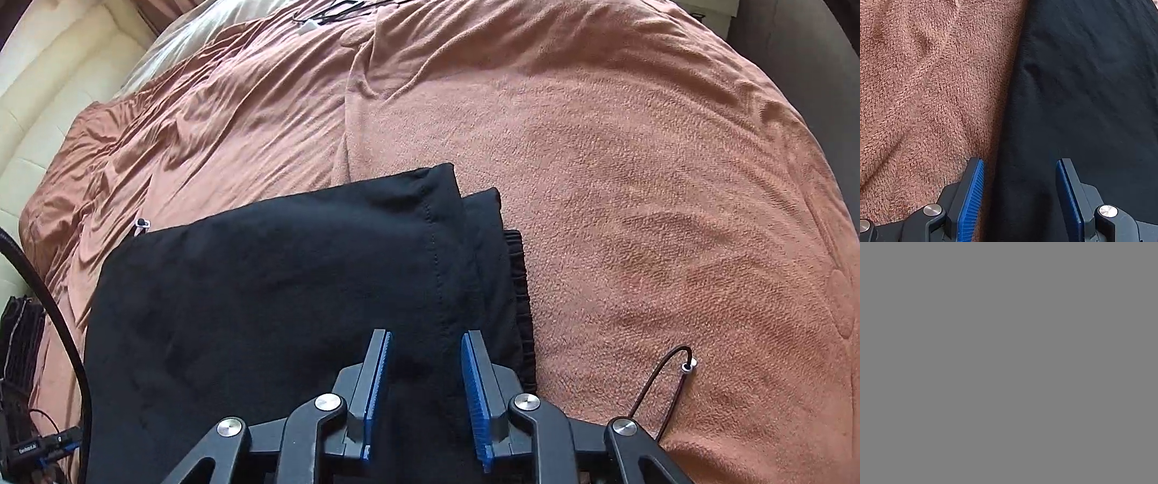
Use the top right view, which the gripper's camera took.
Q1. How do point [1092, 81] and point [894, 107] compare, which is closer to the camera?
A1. Point [894, 107].

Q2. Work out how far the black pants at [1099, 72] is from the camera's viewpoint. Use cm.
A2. About 16.9 cm.

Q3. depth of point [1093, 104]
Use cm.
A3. About 16.1 cm.

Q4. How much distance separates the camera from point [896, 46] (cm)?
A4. About 10.5 cm.

